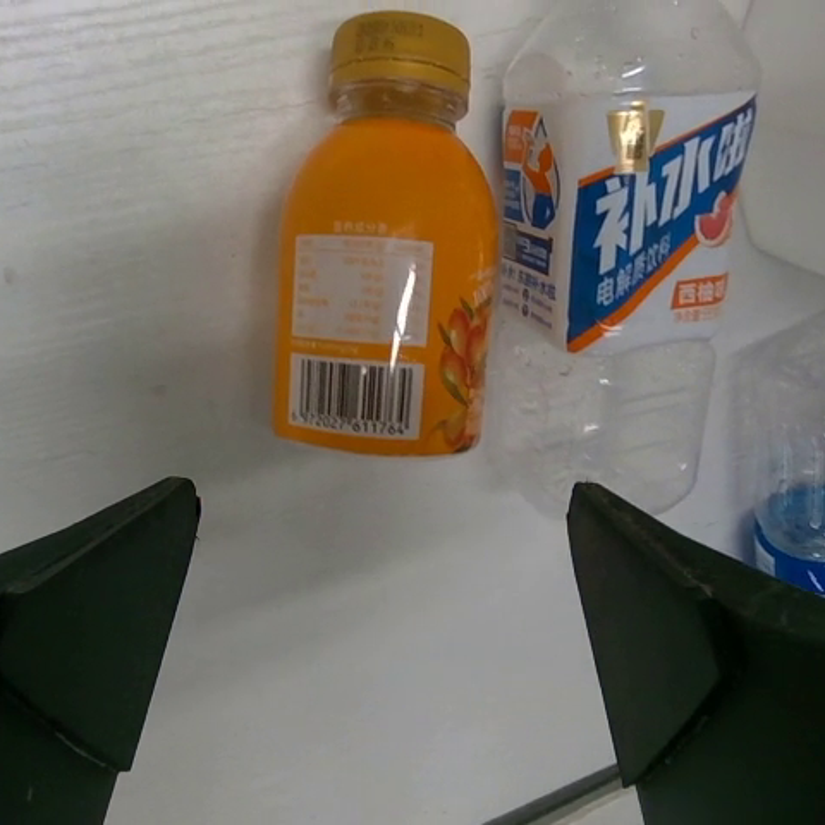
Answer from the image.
Query: Packing a shelf left to right in the order shown in the photo, does the labelled bottle at x=628, y=93 go in after or before the orange bottle at x=391, y=248?
Result: after
Query: If the labelled bottle at x=628, y=93 slid sideways at a constant speed, which way, left or right, would get it out of the photo later?
Result: left
Query: Sweeping your gaze down the frame from its upper edge, which would you notice first, the labelled bottle at x=628, y=93 or the orange bottle at x=391, y=248?
Result: the labelled bottle
